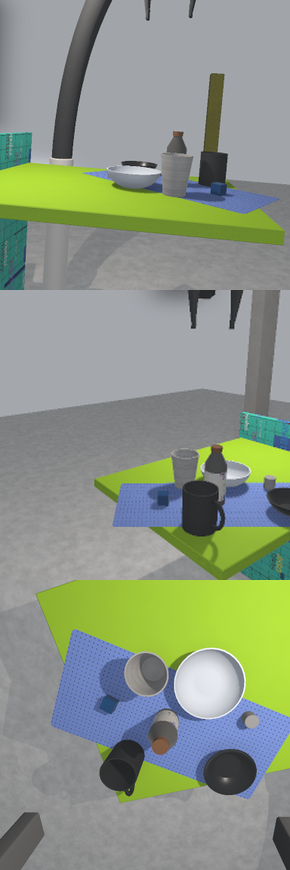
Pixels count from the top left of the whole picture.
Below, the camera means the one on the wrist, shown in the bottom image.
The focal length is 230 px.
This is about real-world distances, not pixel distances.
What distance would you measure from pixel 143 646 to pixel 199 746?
26.8 cm

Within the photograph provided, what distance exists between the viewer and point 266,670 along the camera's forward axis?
0.49 meters

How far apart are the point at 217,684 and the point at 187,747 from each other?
17.0 centimetres

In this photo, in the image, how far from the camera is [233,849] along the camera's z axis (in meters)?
1.48

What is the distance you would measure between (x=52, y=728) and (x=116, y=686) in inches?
37.73

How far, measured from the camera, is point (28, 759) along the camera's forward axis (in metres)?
1.49

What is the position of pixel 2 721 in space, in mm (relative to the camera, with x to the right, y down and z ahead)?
(-794, -22, 1426)

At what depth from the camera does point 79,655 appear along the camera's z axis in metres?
0.55

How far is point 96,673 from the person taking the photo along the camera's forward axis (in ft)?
1.81

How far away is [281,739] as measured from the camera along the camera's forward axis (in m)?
0.53

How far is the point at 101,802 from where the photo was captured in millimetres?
1510

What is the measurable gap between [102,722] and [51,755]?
3.236ft

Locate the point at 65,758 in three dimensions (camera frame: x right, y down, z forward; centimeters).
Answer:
(-46.3, 19.7, 144.4)

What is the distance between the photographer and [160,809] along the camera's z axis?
146.1 centimetres

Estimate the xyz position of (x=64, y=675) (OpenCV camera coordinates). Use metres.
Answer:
(-0.183, -0.114, 0.567)

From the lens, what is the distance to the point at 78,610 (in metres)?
0.52
